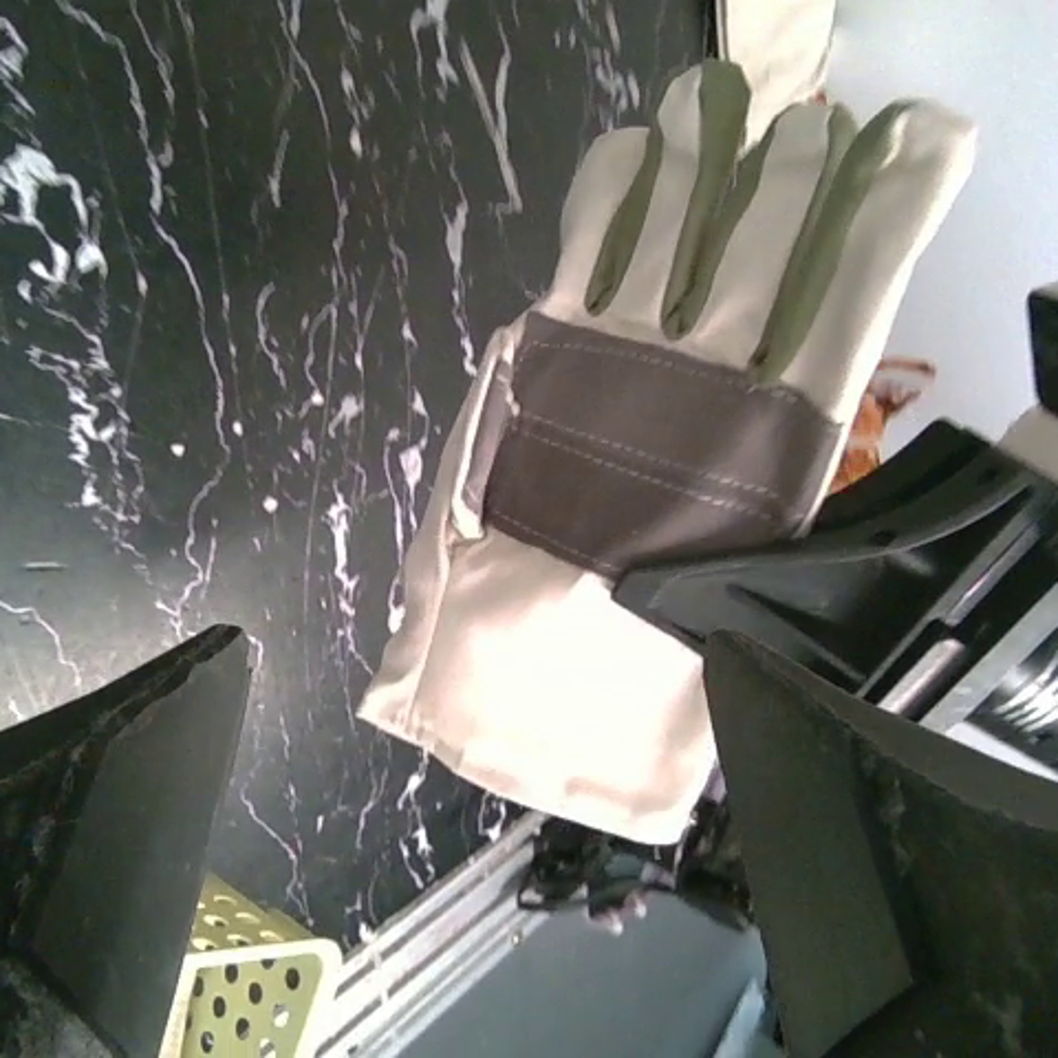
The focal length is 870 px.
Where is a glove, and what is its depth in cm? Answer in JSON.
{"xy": [660, 413], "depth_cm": 26.4}
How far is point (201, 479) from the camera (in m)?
0.336
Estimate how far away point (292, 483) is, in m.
0.368
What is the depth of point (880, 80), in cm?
66.8
